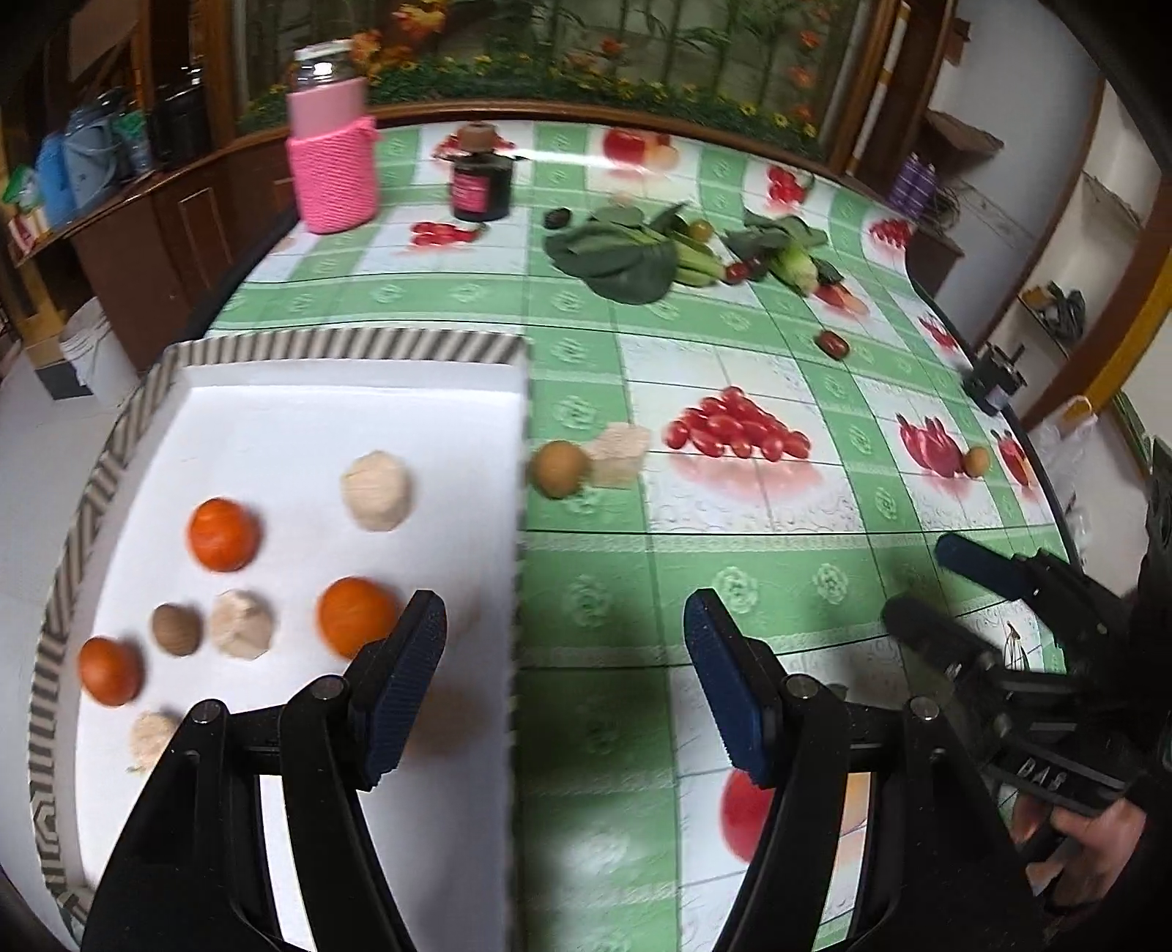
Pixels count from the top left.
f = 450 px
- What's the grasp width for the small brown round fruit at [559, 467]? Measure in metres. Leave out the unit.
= 0.024
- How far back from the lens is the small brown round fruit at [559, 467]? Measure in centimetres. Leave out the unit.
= 18.9
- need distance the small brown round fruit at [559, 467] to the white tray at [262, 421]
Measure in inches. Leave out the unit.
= 6.4
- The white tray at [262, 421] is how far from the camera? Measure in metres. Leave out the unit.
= 0.203
